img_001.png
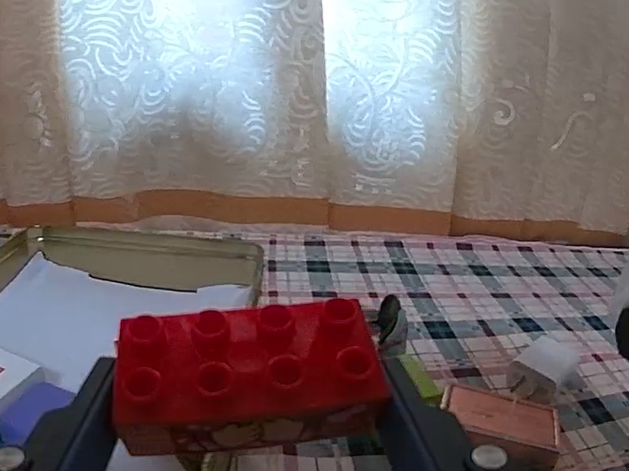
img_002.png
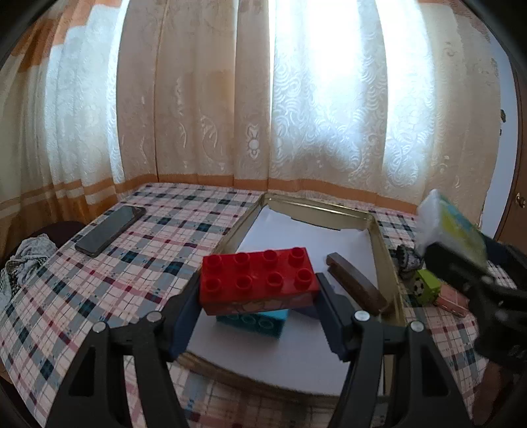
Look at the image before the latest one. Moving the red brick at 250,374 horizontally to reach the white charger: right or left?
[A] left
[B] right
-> [B] right
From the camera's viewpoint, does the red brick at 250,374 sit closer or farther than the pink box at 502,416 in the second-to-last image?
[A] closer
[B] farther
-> [A] closer
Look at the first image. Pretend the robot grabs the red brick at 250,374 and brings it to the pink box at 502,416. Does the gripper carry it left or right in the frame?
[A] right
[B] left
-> [A] right
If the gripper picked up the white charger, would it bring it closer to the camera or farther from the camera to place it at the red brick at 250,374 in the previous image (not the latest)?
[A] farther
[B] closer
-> [B] closer
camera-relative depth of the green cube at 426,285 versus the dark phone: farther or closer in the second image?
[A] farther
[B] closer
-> [B] closer
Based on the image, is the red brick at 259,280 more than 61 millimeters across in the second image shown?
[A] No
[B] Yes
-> [A] No
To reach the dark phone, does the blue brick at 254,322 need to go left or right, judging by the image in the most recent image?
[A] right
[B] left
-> [B] left
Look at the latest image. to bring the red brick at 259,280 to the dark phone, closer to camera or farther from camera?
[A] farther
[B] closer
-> [A] farther
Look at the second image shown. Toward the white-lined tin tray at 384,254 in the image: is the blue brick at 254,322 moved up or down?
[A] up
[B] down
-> [A] up
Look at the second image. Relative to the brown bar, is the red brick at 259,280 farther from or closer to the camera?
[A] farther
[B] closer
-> [B] closer
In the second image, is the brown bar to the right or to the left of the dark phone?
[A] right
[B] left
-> [A] right
